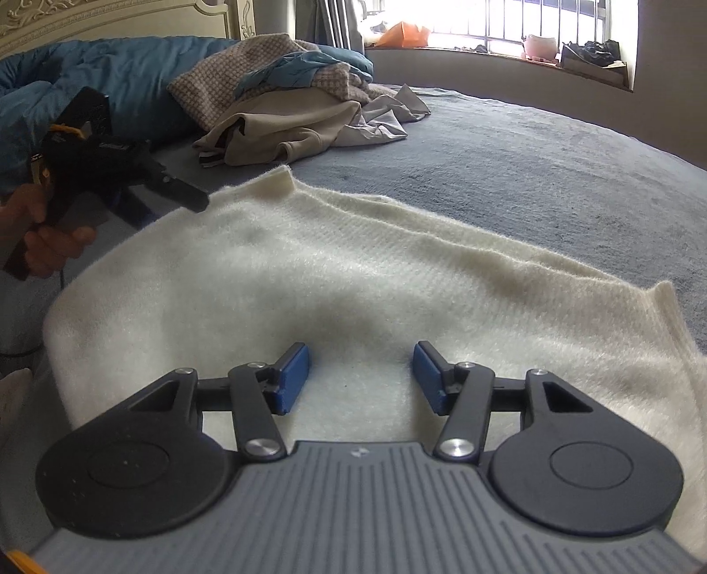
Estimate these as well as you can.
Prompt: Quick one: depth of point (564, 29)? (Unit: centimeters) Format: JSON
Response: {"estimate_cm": 143.0}

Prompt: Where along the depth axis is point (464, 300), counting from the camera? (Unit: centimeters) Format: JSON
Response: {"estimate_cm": 18.4}

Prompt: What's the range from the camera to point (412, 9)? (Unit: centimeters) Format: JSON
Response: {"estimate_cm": 190.5}

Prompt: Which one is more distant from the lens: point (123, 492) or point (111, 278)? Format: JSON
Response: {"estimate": "point (111, 278)"}

